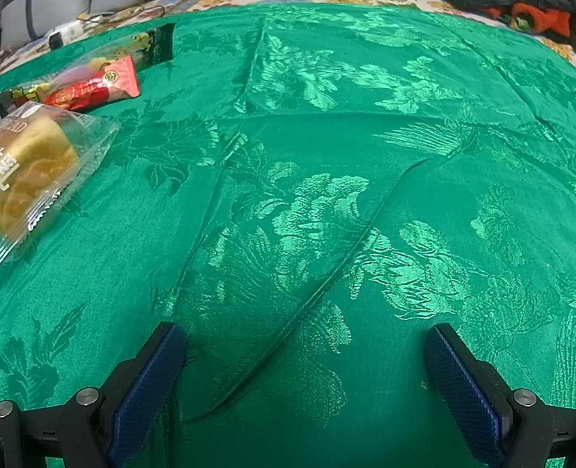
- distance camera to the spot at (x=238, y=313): 12.6 cm
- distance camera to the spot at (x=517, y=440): 5.0 cm
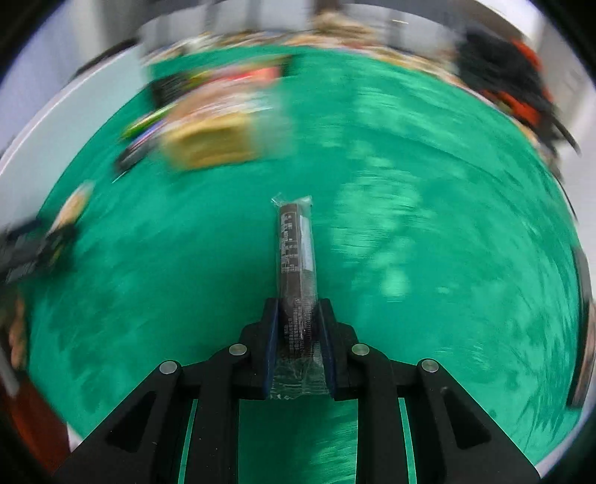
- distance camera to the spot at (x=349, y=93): 25.8 cm
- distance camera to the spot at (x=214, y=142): 15.7 cm
